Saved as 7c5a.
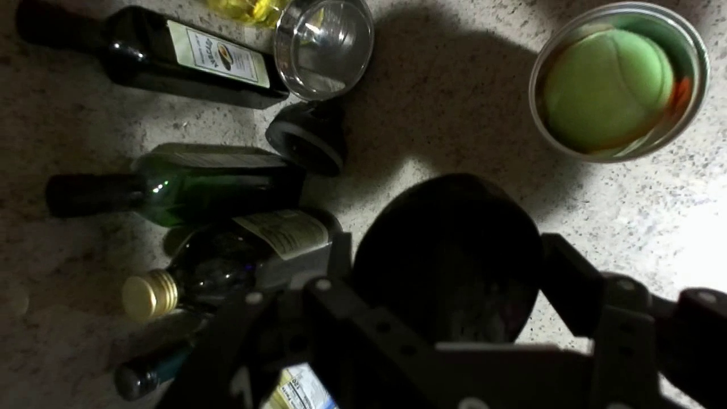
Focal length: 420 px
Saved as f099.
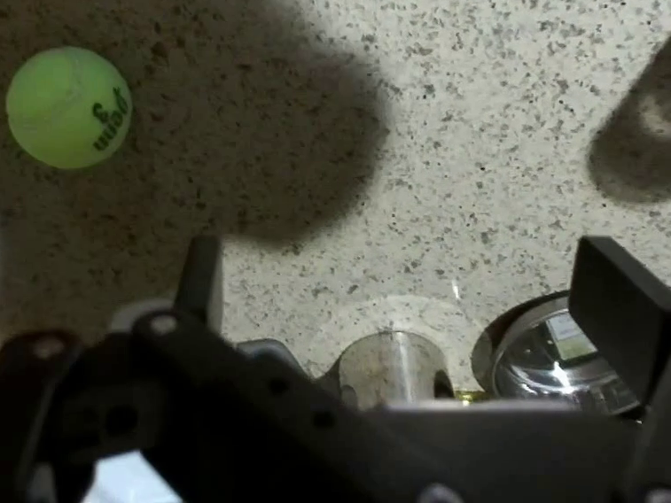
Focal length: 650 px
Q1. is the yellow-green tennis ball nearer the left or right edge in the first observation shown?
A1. right

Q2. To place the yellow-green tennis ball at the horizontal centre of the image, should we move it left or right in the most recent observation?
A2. right

